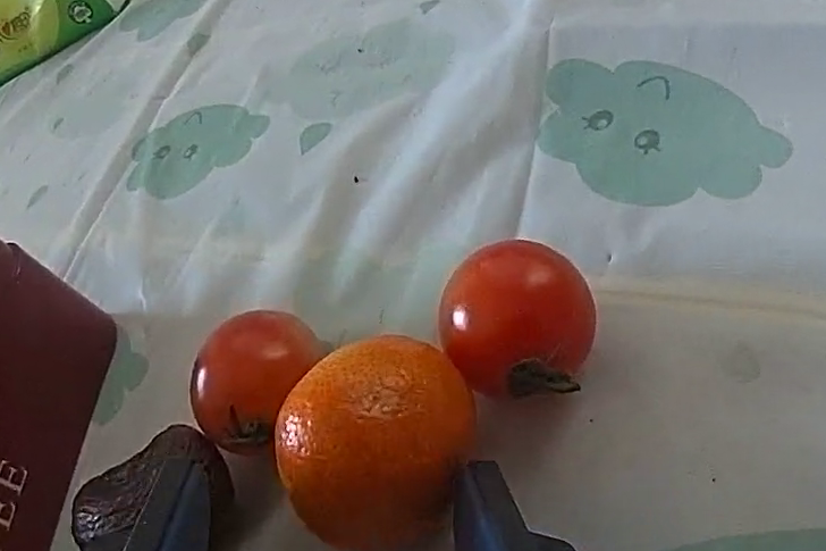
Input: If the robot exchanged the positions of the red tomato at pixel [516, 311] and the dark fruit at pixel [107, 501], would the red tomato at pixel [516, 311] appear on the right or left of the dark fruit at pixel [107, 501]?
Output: left
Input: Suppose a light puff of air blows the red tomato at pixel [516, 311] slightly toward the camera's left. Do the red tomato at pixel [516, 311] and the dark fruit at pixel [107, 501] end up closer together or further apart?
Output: closer together
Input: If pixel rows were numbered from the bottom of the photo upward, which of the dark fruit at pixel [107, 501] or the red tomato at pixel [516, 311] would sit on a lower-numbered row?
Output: the dark fruit
